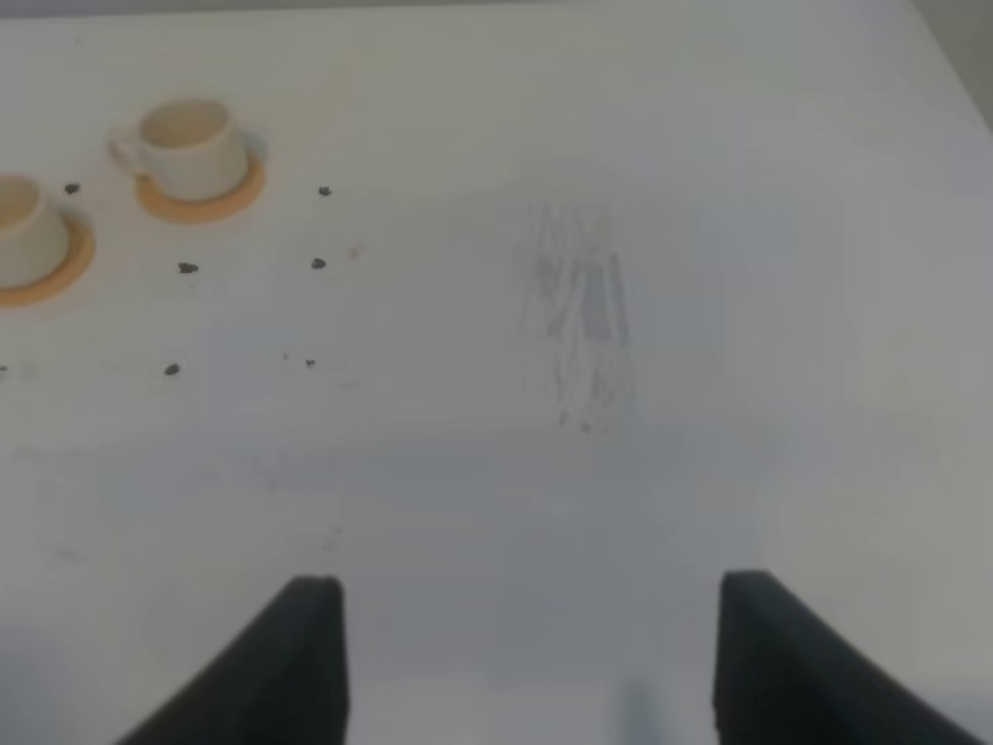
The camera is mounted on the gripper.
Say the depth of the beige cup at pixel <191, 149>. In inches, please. 20.2 inches
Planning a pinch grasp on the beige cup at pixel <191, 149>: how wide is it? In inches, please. 2.6 inches
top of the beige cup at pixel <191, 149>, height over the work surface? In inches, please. 1.8 inches
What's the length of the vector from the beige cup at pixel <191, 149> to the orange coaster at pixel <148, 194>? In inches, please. 2.1 inches
